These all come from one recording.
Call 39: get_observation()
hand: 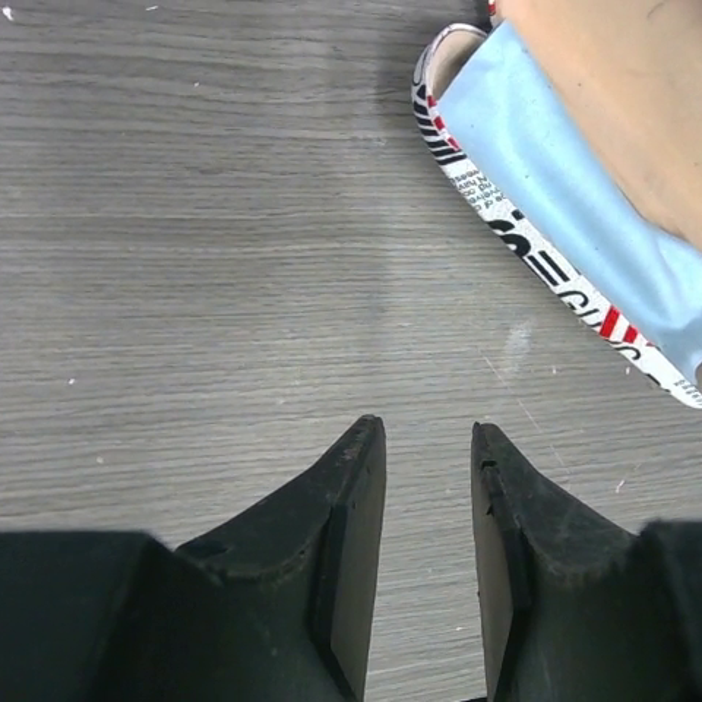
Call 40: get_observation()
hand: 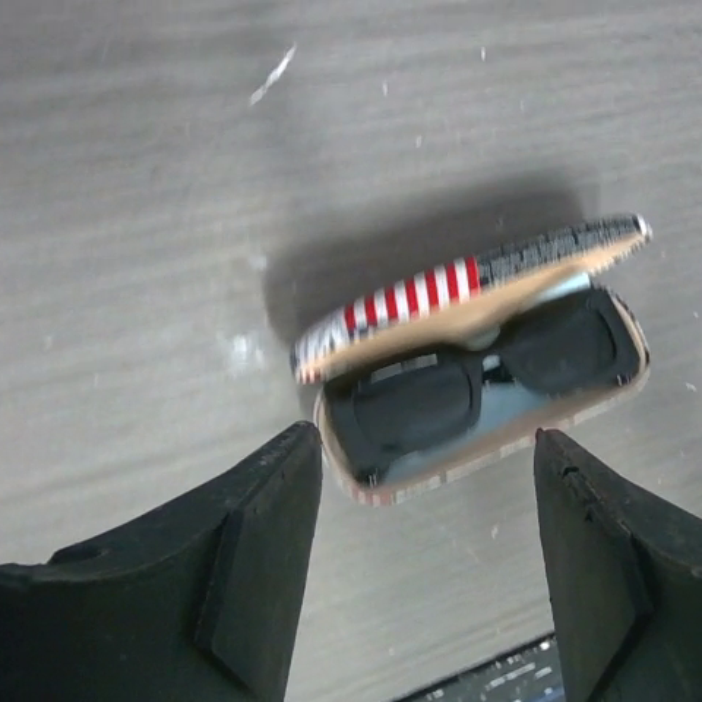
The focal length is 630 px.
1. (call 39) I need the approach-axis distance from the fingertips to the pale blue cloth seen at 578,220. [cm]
8.9 centimeters.
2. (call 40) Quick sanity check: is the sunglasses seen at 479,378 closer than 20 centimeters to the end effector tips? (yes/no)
Yes.
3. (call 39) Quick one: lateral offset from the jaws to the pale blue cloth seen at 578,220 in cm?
Right 5.1 centimeters.
